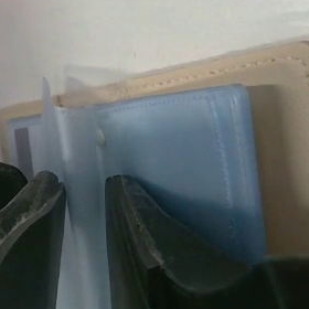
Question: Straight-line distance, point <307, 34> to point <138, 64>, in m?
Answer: Approximately 0.054 m

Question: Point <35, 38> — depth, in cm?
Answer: Approximately 18.3 cm

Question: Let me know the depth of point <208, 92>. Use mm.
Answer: Approximately 123 mm

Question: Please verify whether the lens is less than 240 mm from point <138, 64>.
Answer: Yep

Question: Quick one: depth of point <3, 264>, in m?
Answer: Approximately 0.074 m

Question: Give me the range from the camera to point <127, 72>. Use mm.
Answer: Approximately 147 mm

